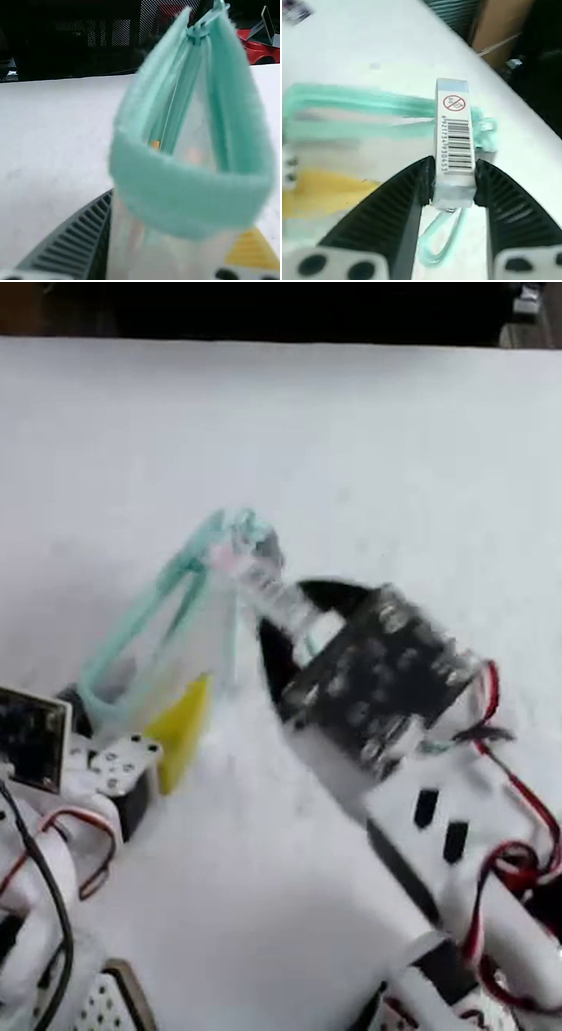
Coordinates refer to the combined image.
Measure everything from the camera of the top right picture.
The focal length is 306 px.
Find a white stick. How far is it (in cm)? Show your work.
Pixel: (455, 134)
Endpoints: (435, 144), (472, 145)
Apparent span = sqrt((472 - 435)^2 + (145 - 144)^2) = 37 px
Real span ≈ 1.8 cm
Distance = focal length * real span / apparent span = 306 * 1.8 / 37 = 14.9 cm
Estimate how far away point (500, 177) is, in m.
0.123
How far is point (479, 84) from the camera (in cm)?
57.7
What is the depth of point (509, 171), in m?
0.477
